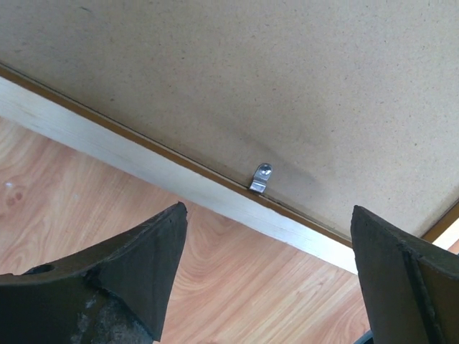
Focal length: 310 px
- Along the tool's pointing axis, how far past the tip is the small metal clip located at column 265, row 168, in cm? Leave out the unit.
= 2.7
